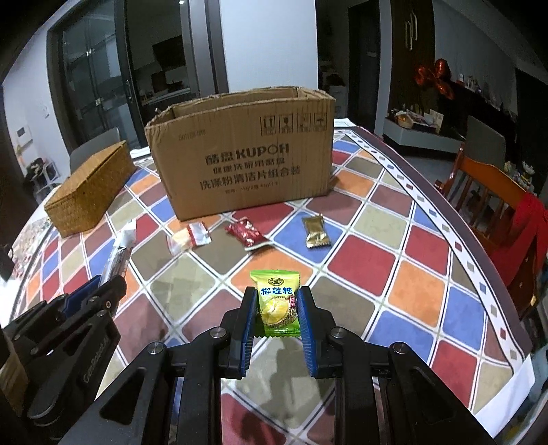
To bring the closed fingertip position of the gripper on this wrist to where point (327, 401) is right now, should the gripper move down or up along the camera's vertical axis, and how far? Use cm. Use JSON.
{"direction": "down", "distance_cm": 9.9}

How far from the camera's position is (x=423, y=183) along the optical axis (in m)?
0.34

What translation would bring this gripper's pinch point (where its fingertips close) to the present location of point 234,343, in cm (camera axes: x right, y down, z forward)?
(-1.7, 0.3, -5.9)

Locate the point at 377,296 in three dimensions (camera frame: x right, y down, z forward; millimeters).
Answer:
(104, 63, 195)

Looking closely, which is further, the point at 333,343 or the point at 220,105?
the point at 220,105

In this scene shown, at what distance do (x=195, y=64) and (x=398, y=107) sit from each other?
85.58 inches

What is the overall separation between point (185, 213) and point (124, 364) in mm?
218

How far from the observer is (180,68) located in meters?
2.40

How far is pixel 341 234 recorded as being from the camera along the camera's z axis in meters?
0.26

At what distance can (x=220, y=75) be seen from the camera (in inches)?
40.24

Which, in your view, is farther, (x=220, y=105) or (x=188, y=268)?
(x=220, y=105)

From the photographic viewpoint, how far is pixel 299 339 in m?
0.17

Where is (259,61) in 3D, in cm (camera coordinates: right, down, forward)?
(-11.1, -109.4, 98.5)

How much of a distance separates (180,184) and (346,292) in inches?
9.28

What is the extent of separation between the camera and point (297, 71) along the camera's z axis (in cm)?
105.9

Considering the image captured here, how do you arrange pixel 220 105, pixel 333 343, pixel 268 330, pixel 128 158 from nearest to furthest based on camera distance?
pixel 333 343
pixel 268 330
pixel 220 105
pixel 128 158

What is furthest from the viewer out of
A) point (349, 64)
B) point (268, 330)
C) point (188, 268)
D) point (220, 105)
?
point (349, 64)

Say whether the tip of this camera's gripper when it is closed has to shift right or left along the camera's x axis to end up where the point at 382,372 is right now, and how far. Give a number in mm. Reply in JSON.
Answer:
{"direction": "right", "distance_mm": 38}

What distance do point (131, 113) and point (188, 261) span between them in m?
1.64

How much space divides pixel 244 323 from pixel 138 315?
188 mm

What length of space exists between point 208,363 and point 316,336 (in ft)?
0.13

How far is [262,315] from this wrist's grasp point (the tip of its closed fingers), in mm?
24

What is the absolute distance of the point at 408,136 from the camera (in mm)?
1748

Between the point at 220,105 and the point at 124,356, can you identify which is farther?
the point at 220,105

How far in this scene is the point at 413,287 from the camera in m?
0.20

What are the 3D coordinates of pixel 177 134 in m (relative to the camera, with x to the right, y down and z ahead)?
(-0.113, -0.115, 0.199)

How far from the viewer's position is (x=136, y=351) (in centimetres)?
15.9
